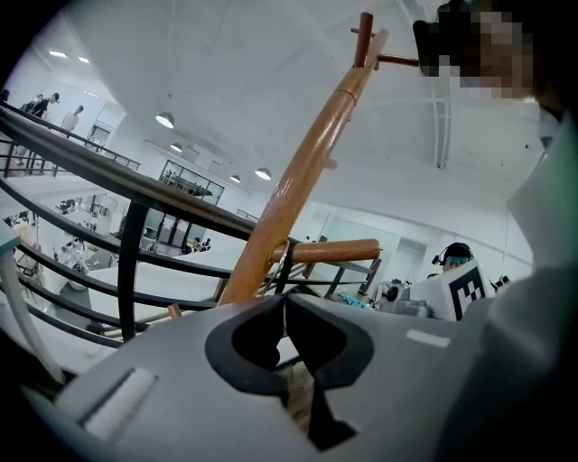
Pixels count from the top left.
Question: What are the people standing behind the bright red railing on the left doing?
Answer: The railing on the left is not bright red; it is black or dark grey.

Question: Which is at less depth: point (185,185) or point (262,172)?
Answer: The closer one is point (262,172).

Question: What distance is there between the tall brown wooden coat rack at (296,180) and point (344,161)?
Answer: About 3.79 m.

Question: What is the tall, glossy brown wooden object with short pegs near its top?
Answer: It is a wooden coat rack.

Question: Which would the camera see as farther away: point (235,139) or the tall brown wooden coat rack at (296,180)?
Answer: It's point (235,139).

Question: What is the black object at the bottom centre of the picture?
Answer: It is the pair of jaws of a gripper.

